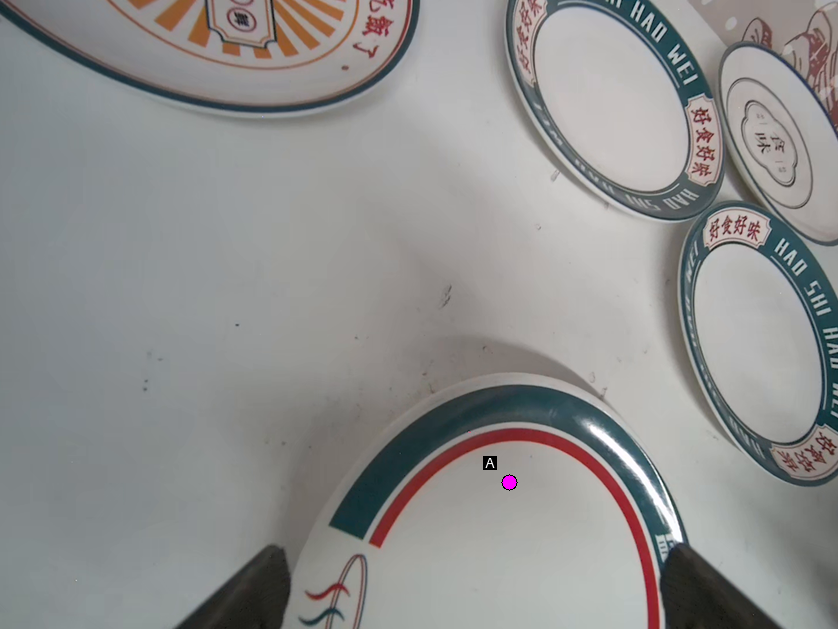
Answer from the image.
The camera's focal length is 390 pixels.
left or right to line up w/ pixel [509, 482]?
I'd say right.

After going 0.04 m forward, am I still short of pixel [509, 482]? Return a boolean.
true

